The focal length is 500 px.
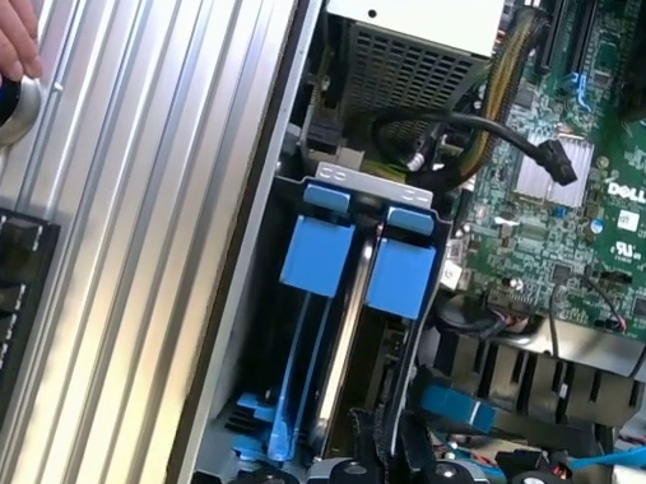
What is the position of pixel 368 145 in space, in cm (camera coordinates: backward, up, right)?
(-29.7, 5.7, 2.7)

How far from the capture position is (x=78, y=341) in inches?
13.60

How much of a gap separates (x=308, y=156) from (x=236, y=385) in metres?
0.116

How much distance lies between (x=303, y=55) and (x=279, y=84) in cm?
1.3

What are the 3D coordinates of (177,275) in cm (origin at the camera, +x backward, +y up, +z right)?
(-34.6, -2.3, -9.8)

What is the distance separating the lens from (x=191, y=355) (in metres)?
0.345

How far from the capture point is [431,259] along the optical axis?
185mm

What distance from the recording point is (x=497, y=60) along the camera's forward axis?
243mm

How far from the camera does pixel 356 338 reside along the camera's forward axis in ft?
0.621

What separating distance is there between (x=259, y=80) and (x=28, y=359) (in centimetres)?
24.5

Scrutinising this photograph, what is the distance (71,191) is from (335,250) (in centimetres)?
24.4

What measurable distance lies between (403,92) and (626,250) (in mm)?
200

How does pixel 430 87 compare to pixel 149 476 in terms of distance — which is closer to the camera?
pixel 430 87

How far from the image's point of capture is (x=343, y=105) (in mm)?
235

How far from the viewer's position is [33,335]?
343mm

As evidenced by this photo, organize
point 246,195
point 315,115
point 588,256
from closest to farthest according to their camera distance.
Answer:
point 246,195 < point 315,115 < point 588,256

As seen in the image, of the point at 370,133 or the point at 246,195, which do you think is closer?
the point at 246,195

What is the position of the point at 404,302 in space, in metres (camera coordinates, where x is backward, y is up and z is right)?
(-0.184, -0.022, 0.030)

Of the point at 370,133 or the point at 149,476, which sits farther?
the point at 149,476

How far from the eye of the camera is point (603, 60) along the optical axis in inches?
12.82

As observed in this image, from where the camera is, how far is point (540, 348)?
0.332 metres

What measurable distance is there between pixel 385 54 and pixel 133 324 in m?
0.250

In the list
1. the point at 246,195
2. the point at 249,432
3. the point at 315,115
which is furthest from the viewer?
the point at 249,432
